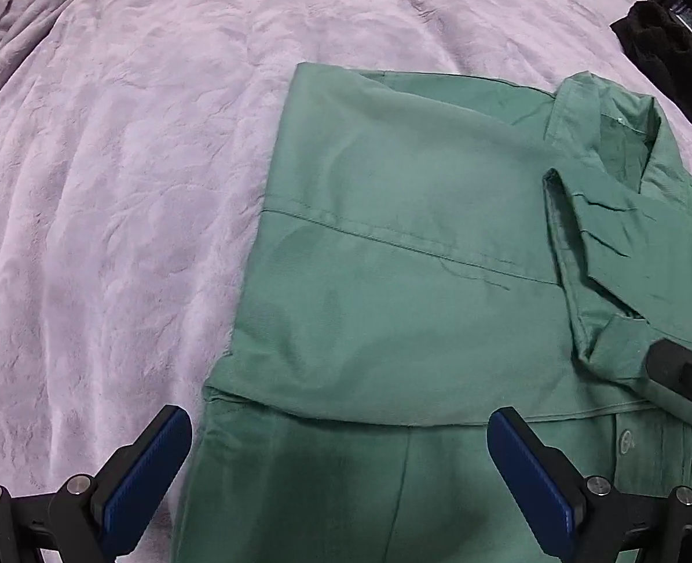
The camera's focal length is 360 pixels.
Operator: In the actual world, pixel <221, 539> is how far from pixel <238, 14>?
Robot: Close to 41.5 cm.
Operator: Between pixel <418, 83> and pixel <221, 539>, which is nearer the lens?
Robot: Pixel <221, 539> is closer to the camera.
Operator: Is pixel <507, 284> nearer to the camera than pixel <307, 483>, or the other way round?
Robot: Should be pixel <307, 483>.
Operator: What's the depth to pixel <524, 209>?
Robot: It's roughly 19.5 cm from the lens.
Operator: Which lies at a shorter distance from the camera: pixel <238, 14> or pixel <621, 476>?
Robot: Pixel <621, 476>, it seems.
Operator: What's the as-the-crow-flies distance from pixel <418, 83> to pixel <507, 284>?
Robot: Approximately 14.7 cm.
